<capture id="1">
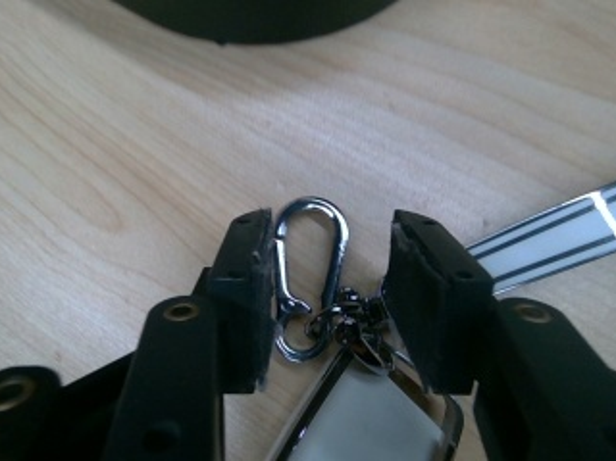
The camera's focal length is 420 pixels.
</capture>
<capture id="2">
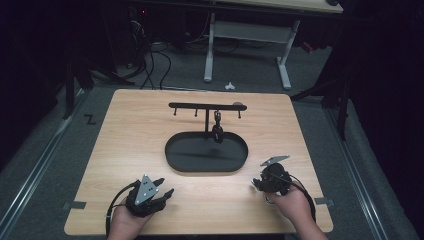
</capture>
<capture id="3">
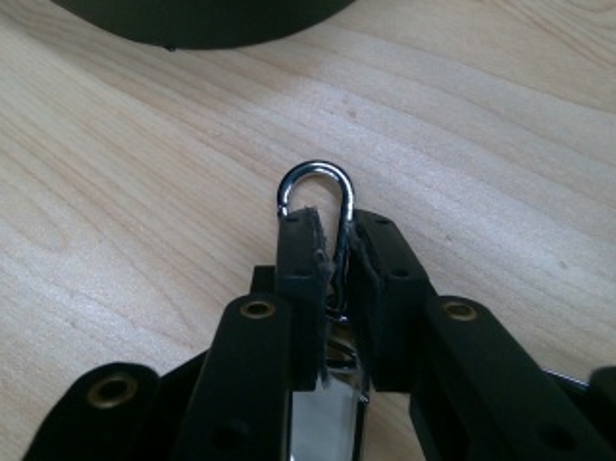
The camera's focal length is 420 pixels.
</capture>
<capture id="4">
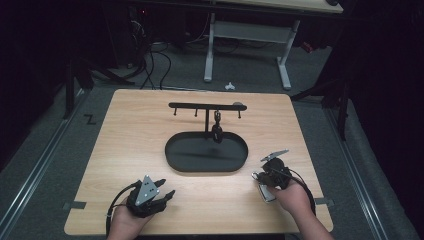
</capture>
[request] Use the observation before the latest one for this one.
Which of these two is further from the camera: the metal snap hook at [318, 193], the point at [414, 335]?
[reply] The metal snap hook at [318, 193].
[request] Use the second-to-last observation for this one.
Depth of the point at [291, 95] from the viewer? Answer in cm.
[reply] 12.6 cm.
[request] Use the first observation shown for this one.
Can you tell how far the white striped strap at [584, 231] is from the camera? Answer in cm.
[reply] 12.4 cm.
